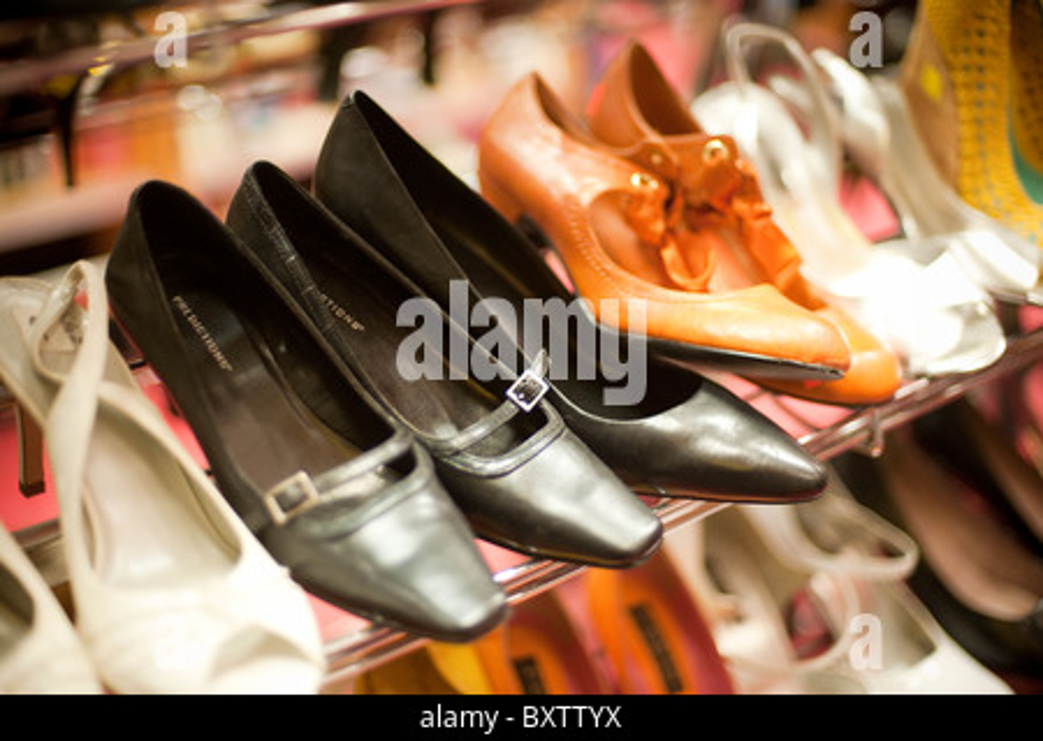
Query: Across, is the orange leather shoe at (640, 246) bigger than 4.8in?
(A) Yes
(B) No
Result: (B) No
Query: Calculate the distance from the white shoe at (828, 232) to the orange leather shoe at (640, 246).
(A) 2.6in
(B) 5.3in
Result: (B) 5.3in
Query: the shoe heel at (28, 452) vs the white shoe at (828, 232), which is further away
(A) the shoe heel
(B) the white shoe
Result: (B) the white shoe
